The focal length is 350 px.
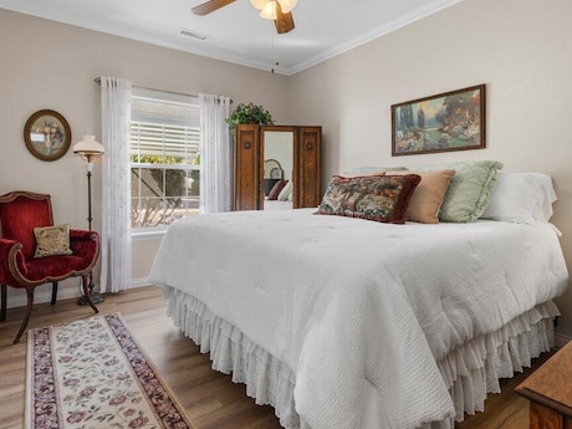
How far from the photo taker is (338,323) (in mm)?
1230

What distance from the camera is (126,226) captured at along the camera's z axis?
3552 millimetres

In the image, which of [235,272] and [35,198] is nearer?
[235,272]

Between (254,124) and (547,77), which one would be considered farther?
(254,124)

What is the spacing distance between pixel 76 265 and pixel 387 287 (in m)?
2.49

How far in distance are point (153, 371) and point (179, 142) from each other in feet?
8.99

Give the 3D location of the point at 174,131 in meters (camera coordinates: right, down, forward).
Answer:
(-1.35, -1.00, 4.02)

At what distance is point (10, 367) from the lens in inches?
79.8

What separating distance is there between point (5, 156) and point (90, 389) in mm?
2363

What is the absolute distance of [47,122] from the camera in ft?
10.2

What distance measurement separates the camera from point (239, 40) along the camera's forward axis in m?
3.91

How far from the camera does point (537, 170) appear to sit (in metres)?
2.78

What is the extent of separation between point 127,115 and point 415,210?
9.61 ft

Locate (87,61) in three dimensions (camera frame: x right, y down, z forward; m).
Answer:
(-2.04, -1.57, 3.31)

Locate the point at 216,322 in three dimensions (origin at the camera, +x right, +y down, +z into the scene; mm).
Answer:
(-416, 631, 2064)

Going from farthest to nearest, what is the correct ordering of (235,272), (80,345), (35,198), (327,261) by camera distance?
(35,198) > (80,345) > (235,272) > (327,261)

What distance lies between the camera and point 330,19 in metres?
3.47

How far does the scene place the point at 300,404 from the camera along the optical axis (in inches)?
48.5

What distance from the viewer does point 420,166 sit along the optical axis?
339cm

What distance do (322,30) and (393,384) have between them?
3559 millimetres

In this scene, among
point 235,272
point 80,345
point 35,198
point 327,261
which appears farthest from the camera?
point 35,198

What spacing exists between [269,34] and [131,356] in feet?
11.2

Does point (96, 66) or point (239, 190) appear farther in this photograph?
point (239, 190)
